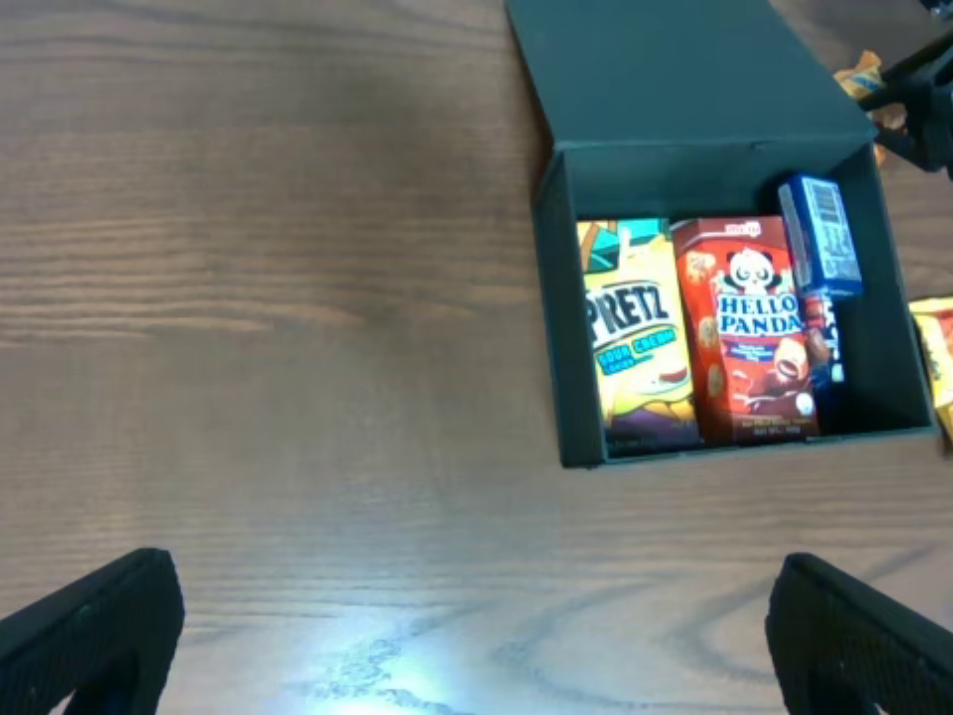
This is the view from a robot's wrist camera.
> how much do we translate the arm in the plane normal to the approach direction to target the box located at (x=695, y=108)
Right: 139 millimetres, up: 36 millimetres.
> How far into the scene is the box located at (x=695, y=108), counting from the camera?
396 millimetres.
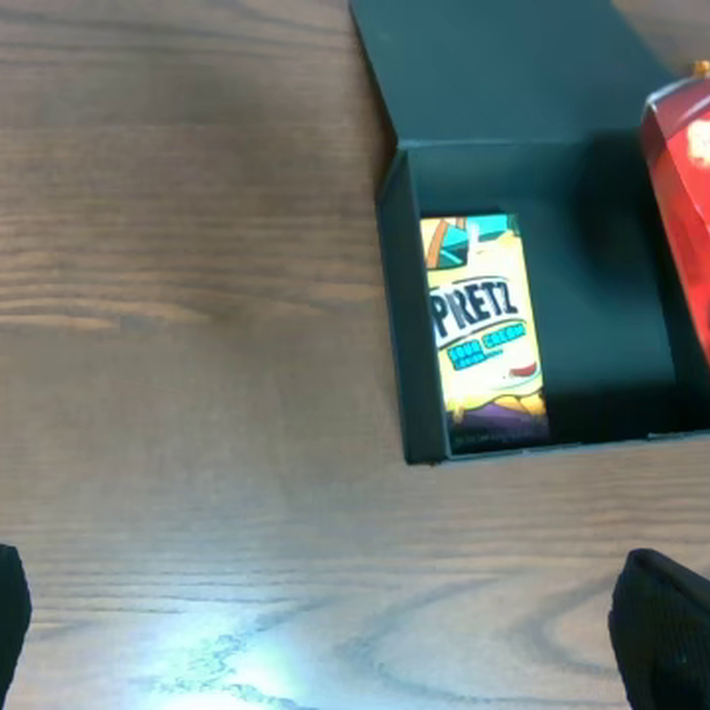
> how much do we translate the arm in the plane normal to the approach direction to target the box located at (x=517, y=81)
Right: 131 millimetres, up: 50 millimetres.
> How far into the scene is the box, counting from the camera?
412 millimetres.
